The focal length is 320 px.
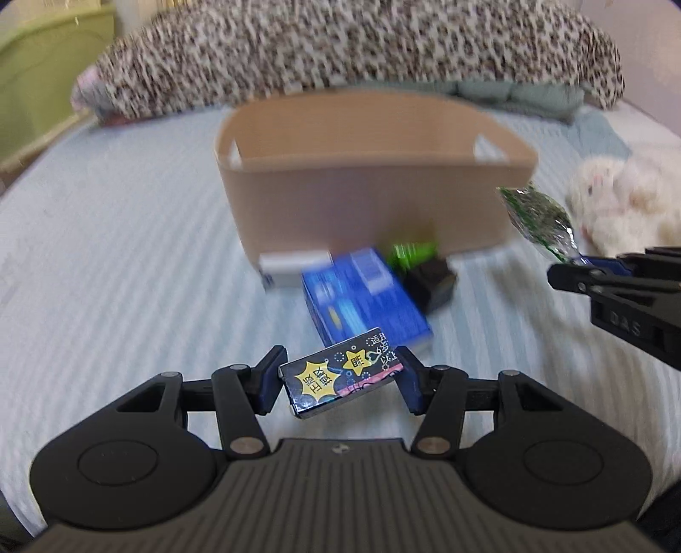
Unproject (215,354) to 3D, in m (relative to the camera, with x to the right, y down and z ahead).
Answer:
(-0.104, 0.063, 0.241)

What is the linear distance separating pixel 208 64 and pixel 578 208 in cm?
79.9

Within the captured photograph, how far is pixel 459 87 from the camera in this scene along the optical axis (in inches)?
26.54

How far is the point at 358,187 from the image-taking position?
0.226 metres

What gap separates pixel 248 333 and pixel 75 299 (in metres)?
0.234

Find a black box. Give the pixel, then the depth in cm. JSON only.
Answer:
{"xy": [429, 278], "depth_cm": 24.4}

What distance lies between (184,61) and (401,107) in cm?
59.0

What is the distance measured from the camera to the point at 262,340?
252 millimetres

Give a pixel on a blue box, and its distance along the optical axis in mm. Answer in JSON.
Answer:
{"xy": [366, 297], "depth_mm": 238}

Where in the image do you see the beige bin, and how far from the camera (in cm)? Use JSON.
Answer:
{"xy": [371, 192], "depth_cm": 23.1}

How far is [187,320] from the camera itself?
0.859 feet

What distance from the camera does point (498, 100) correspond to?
26.77 inches

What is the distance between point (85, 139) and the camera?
2.210ft

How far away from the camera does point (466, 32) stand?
0.505 meters

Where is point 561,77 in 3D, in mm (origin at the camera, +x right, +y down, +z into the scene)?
(536, -490, 516)

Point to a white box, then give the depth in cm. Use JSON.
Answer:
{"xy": [289, 268], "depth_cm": 26.5}

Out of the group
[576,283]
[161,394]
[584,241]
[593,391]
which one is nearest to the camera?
[161,394]

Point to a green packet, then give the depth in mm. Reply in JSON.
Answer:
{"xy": [410, 253], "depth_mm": 274}

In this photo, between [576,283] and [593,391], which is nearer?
[576,283]

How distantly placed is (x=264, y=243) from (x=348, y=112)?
0.741 ft

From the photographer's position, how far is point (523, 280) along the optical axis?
0.288 metres

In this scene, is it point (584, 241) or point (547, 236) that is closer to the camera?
point (547, 236)
